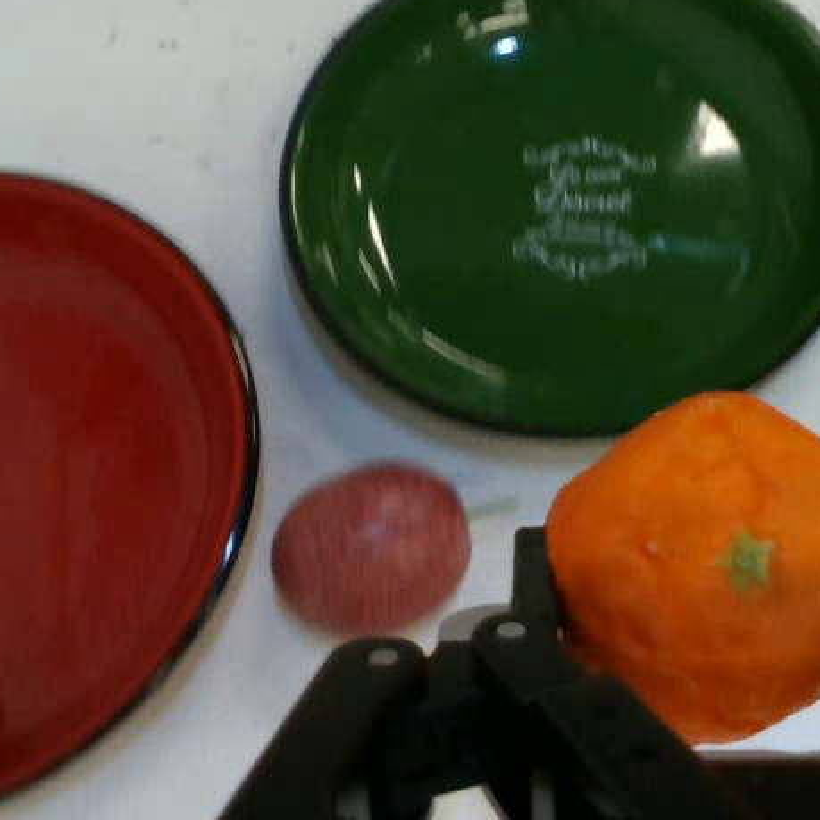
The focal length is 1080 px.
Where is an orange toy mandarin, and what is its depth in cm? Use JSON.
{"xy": [726, 556], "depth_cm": 15.2}
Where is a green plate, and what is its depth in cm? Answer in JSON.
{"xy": [579, 184], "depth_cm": 44.3}
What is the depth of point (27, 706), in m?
0.373
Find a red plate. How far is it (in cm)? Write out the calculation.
Location: (99, 404)
Edges: (100, 200), (100, 731)
Size in the image = 731 - 200 = 531 px
True size ≈ 19.6 cm
Distance = focal length * true size / size in the image = 1080 * 19.6 / 531 = 39.9 cm
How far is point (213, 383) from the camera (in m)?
0.398
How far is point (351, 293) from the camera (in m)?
0.415
